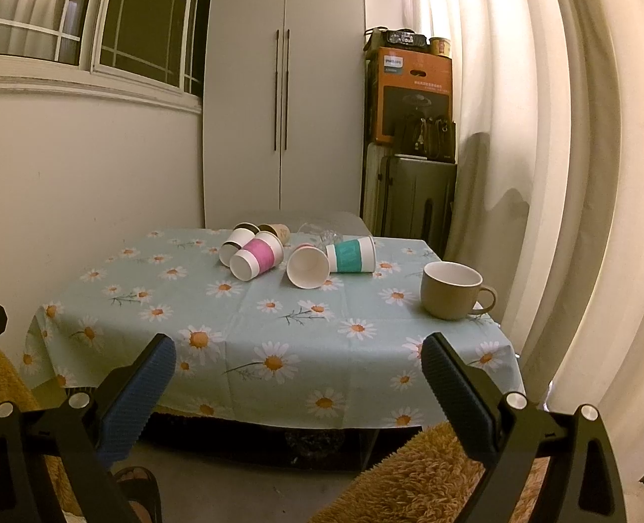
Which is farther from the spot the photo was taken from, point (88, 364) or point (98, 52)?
point (98, 52)
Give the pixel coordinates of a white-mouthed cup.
(307, 265)
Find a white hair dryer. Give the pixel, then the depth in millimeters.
Not in frame.
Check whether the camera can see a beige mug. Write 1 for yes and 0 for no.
1
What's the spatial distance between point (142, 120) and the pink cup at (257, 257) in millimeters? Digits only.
1066
